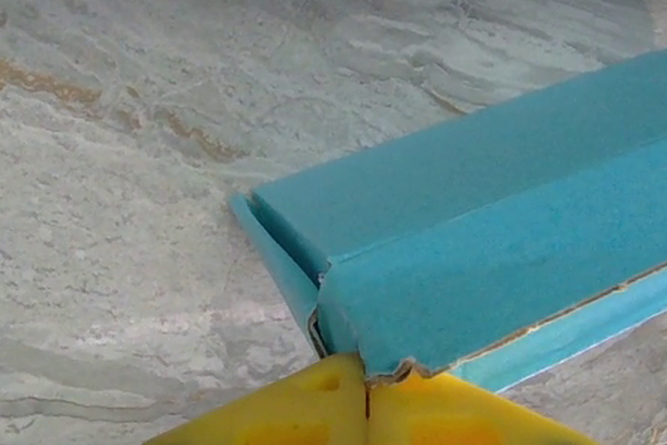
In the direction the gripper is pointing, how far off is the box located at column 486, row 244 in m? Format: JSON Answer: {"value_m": 0.014}
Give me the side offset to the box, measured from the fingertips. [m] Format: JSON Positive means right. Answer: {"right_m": 0.020}
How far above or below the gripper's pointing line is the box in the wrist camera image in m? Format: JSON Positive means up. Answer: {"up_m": 0.018}
